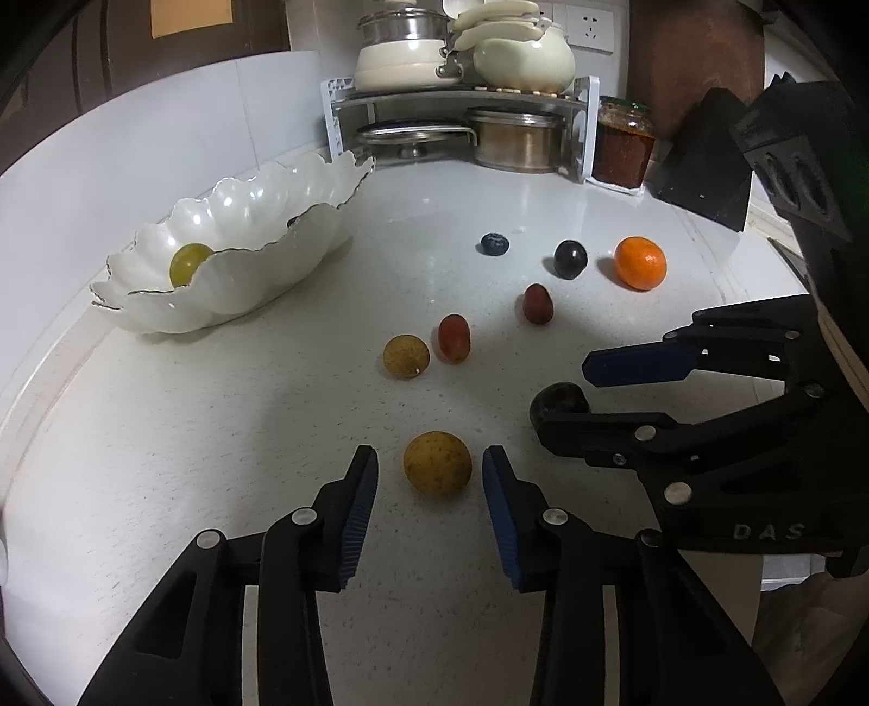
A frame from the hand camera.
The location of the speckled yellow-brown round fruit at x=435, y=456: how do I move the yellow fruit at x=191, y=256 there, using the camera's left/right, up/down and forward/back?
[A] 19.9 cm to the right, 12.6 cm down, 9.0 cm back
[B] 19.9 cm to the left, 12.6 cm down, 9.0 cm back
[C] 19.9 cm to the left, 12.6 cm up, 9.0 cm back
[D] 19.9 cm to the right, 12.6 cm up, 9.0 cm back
A
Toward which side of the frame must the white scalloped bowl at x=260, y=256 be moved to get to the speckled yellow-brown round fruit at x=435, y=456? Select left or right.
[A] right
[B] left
A
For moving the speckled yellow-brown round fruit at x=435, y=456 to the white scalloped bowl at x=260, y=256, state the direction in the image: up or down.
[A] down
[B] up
B
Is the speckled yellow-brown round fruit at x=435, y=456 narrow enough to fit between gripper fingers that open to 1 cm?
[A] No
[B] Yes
A
